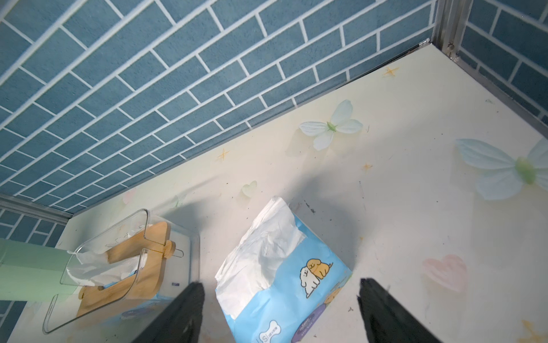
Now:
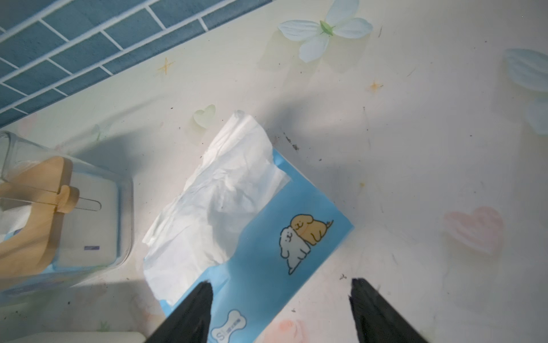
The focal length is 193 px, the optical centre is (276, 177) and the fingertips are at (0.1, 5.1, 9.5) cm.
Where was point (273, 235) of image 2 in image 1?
[296, 271]
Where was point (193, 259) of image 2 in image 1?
[249, 286]
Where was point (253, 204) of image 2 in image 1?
[284, 252]
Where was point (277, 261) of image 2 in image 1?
[299, 288]
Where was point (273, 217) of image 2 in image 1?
[295, 260]
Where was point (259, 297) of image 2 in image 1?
[288, 312]
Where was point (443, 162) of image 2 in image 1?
[418, 221]
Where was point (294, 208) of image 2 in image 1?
[308, 255]
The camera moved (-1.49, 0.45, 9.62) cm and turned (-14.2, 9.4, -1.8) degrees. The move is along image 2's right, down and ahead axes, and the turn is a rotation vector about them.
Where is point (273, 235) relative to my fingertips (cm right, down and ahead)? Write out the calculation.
In image 1: (296, 271)
Lens distortion: small, but non-square pixels can throw off triangulation
Estimated depth ≈ 11.0 cm
Right of the camera ≈ -0.2 cm
Down from the camera ≈ 3.1 cm
Offset = (right, down, depth) − fingertips = (-0.2, 3.1, 11.0) − (0.1, 5.1, 9.5) = (-0.3, -2.0, 1.5) cm
Is that point where the fingertips would close? no
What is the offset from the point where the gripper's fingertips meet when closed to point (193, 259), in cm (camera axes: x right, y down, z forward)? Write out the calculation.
In image 1: (249, 286)
Lens distortion: small, but non-square pixels can throw off triangulation
Estimated depth ≈ 11.2 cm
Right of the camera ≈ -4.8 cm
Down from the camera ≈ 4.5 cm
Offset = (right, down, depth) − fingertips = (-4.8, 4.5, 11.2) − (0.1, 5.1, 9.5) = (-4.9, -0.6, 1.7) cm
Is that point where the fingertips would close? no
